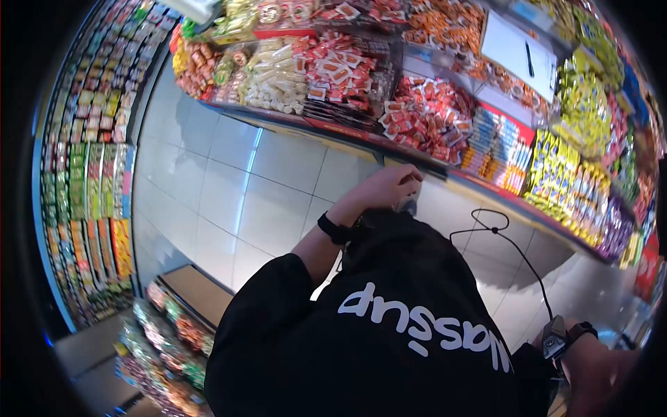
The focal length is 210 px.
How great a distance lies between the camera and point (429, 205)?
55.07 inches

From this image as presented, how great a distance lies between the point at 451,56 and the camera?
1.484 ft

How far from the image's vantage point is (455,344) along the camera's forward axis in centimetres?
18.7

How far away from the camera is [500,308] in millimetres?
1417

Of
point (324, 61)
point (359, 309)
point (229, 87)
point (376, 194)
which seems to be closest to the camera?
point (359, 309)

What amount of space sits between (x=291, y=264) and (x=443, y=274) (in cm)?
25.8

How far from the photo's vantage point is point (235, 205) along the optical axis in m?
1.691

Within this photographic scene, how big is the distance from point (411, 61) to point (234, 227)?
179.7 centimetres

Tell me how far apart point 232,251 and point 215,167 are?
2.622 feet

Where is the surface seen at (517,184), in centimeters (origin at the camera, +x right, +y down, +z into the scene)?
(64.0, -8.5, 61.5)

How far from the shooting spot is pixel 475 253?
4.627 feet

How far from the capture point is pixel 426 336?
7.78 inches

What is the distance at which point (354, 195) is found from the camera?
14.35 inches

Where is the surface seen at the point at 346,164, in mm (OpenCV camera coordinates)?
(-7, -308, 1524)

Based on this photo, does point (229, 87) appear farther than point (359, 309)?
Yes

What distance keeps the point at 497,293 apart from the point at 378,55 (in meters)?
1.916

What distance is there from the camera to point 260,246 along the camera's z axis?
1706mm

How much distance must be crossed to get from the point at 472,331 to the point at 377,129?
2.090 feet

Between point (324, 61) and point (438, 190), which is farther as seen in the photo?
point (438, 190)

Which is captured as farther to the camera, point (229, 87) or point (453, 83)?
point (229, 87)

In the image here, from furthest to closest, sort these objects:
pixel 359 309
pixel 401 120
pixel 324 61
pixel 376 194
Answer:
pixel 401 120 > pixel 324 61 > pixel 376 194 > pixel 359 309

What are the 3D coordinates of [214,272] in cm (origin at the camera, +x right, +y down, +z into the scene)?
(-135.1, 65.6, 179.3)

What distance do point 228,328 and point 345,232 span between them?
0.248 metres
